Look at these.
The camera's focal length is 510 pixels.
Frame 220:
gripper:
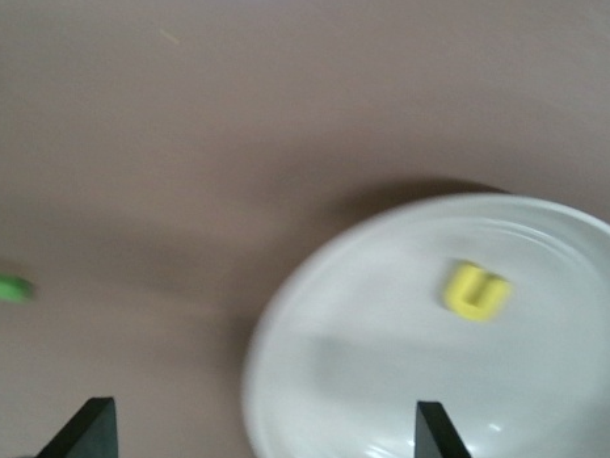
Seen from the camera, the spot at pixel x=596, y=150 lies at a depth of 9 inches.
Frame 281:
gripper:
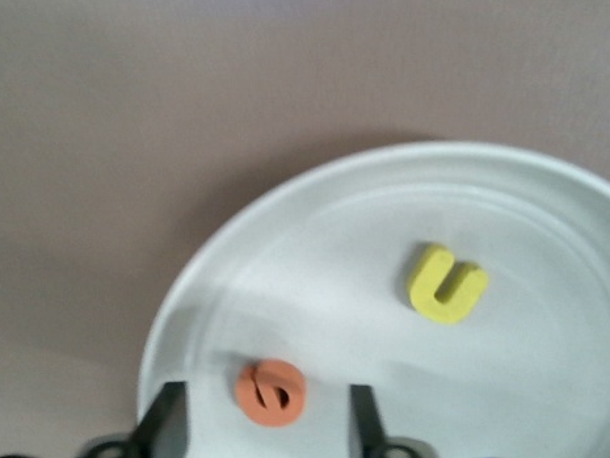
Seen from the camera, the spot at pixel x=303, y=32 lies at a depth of 6 inches.
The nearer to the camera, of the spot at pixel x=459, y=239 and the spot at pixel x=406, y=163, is the spot at pixel x=406, y=163.
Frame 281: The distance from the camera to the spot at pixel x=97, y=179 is 7 inches.
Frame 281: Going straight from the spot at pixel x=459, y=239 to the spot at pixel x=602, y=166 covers 2 inches.
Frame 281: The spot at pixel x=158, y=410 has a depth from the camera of 5 inches.
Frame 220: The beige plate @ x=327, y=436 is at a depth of 10 inches.
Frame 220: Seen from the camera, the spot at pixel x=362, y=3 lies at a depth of 8 inches.
